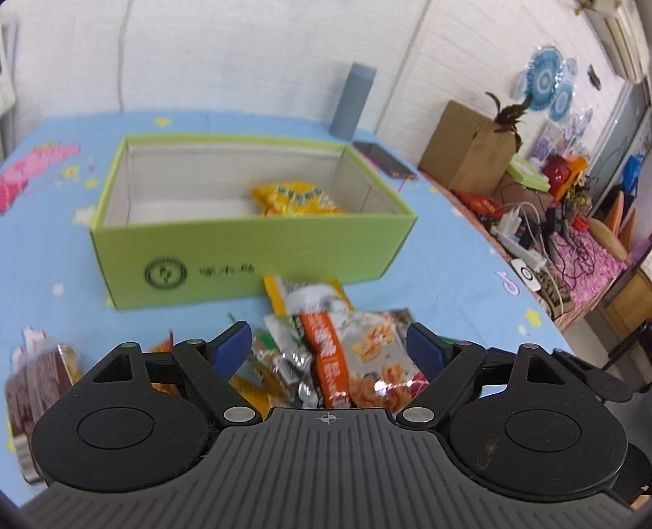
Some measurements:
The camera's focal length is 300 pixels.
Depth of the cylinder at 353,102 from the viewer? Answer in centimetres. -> 62.4 cm
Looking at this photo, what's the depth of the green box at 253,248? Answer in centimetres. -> 23.2 cm
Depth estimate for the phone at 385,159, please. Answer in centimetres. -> 63.8 cm
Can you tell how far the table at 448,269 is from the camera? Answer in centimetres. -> 41.0 cm
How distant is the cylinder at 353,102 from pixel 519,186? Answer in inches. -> 25.3 in
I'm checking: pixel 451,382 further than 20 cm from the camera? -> no
